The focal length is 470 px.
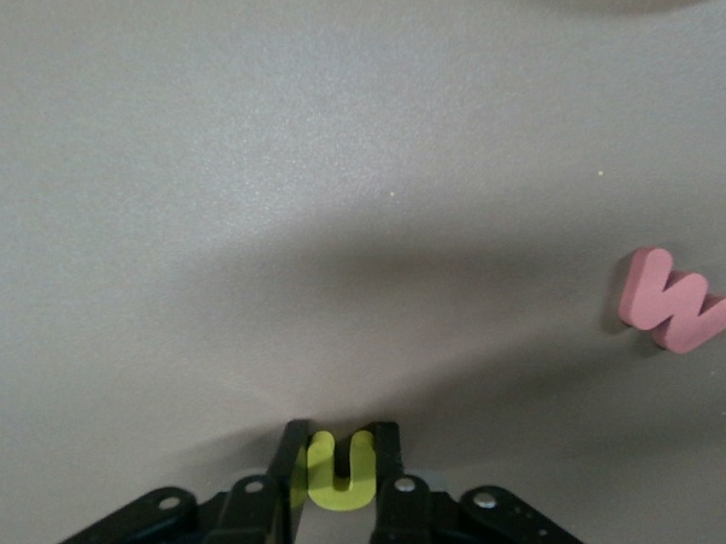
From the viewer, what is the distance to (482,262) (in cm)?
14.8

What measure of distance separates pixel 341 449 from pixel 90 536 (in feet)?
0.254

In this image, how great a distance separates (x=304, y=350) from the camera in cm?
15.2

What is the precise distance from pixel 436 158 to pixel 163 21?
0.092 metres

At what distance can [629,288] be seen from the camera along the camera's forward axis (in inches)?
5.72

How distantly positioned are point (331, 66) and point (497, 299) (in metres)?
0.088

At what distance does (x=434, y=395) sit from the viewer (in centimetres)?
15.4

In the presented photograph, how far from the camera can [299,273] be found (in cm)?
14.9

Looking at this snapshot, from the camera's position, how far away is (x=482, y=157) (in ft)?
0.469

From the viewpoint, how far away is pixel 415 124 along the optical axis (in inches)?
5.59

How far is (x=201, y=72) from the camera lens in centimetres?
14.1

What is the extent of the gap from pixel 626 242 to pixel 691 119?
0.041 m

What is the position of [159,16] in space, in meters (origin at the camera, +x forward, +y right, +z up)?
(0.139, -0.061, 0.076)

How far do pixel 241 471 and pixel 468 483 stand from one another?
0.255 feet

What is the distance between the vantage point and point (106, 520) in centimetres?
10.3

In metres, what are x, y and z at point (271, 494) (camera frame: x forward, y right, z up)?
(0.115, -0.023, -0.055)

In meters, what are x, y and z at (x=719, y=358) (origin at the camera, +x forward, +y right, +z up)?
(0.150, 0.117, -0.028)

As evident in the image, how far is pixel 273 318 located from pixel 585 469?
0.117m
